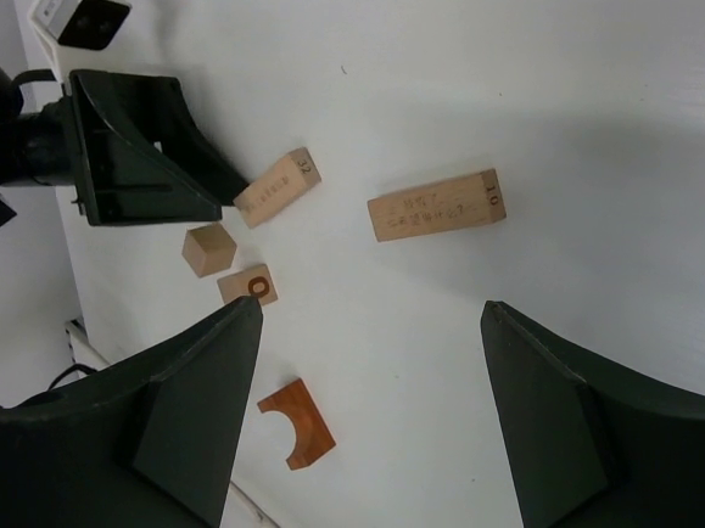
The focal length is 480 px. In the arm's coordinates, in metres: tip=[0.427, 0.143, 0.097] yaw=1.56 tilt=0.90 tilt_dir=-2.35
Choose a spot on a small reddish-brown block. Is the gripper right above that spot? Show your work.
Small reddish-brown block: at (210, 247)
Spot straight below the gripper: (522, 239)
Error right in the picture ~ -0.250 m
Error up in the picture ~ -0.048 m
Picture right, in the arm's axes = (cos(yaw), sin(yaw)) = (cos(1.56), sin(1.56)) = (0.011, 1.000)
Picture up, in the arm's axes = (-sin(yaw), cos(yaw)) = (-1.000, 0.011)
Move = error right * picture right + error up * picture up = -0.250 * (0.011, 1.000) + (-0.048) * (-1.000, 0.011) = (0.045, -0.251) m
Target = tip + move = (0.427, 0.143) + (0.045, -0.251) = (0.472, -0.108) m
Distance to move = sqrt(0.045**2 + (-0.251)**2) = 0.255 m
Lined up (within 0.02 m)? 0.255 >= 0.02, so no
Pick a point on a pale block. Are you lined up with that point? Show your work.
Pale block: at (469, 200)
Spot straight below the gripper: (522, 239)
Error right in the picture ~ -0.021 m
Error up in the picture ~ 0.019 m
Picture right, in the arm's axes = (cos(yaw), sin(yaw)) = (cos(1.56), sin(1.56)) = (0.011, 1.000)
Picture up, in the arm's axes = (-sin(yaw), cos(yaw)) = (-1.000, 0.011)
Move = error right * picture right + error up * picture up = -0.021 * (0.011, 1.000) + 0.019 * (-1.000, 0.011) = (-0.019, -0.021) m
Target = tip + move = (0.427, 0.143) + (-0.019, -0.021) = (0.408, 0.122) m
Distance to move = sqrt((-0.019)**2 + (-0.021)**2) = 0.028 m
Lined up (within 0.02 m)? 0.028 >= 0.02, so no
